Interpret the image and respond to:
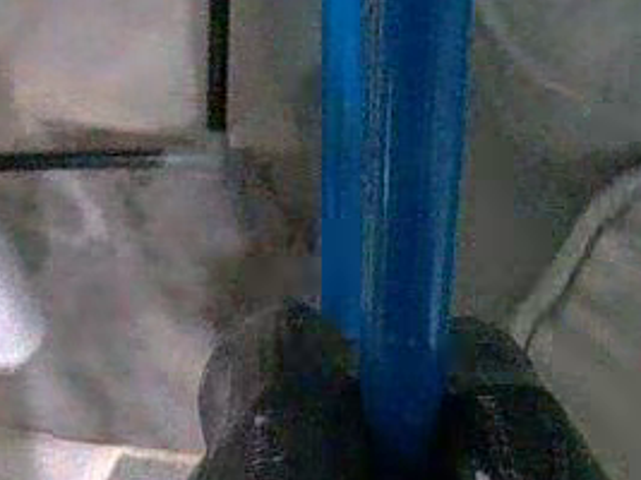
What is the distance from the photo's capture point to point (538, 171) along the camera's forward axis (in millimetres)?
320

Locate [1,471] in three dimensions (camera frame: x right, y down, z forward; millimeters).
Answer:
(-256, 185, 759)

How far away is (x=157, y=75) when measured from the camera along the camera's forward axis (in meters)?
0.929

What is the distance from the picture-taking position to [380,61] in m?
0.067

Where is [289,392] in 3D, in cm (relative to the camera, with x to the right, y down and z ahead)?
(-0.2, 1.2, 7.4)

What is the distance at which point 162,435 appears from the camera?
31.18 inches

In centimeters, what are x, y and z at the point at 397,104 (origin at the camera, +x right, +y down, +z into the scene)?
(0.5, -0.9, 6.7)

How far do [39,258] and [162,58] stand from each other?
0.743 ft

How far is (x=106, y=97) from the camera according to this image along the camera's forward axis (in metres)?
0.913

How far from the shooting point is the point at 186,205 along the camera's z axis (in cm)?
89.2

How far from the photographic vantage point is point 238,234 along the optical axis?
2.902ft

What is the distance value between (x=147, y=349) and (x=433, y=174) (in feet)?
2.556

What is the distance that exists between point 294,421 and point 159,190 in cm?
83.8

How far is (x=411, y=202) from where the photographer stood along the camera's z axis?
0.225 ft

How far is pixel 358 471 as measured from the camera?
69mm
